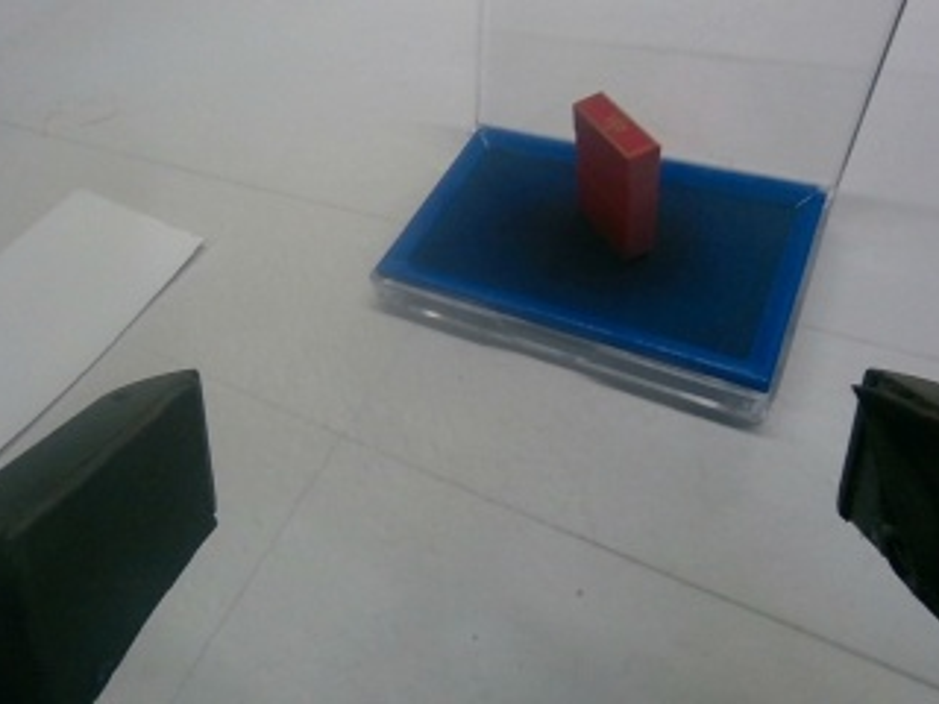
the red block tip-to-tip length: 4.7 cm
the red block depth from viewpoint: 18.2 cm
